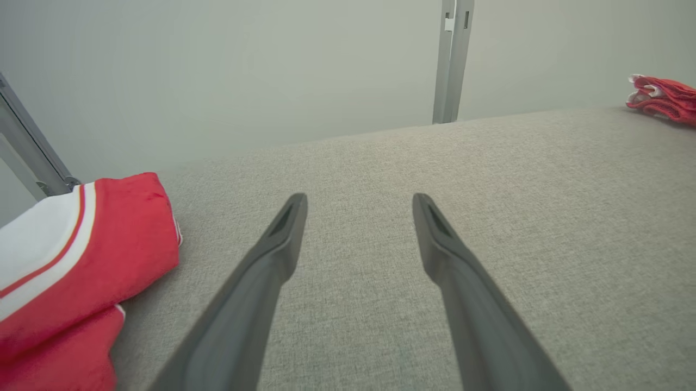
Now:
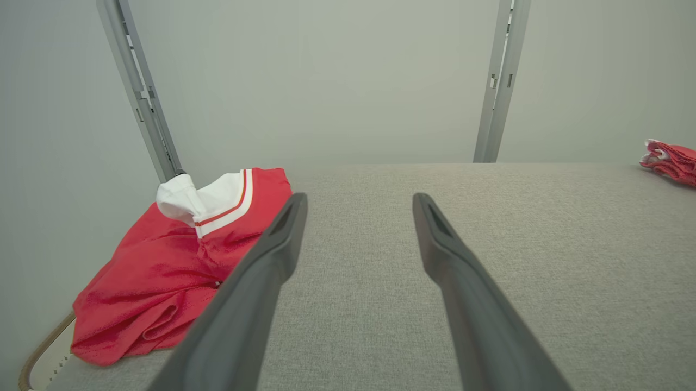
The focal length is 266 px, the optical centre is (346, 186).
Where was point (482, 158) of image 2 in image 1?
[442, 111]
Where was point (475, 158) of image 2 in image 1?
[435, 113]
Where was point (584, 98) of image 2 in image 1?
[546, 36]
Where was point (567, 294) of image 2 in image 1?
[630, 330]
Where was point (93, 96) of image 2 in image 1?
out of view
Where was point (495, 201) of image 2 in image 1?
[483, 177]
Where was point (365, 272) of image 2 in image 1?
[301, 350]
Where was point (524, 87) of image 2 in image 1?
[483, 27]
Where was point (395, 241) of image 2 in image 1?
[349, 273]
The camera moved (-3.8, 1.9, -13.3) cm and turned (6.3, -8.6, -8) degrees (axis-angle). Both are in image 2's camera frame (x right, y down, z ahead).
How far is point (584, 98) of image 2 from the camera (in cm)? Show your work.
In image 1: (546, 36)
Lens distortion: too large to triangulate
Estimated depth ≈ 71.1 cm
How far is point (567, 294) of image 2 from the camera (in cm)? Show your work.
In image 1: (630, 330)
Lens distortion: too large to triangulate
Estimated depth ≈ 23.8 cm
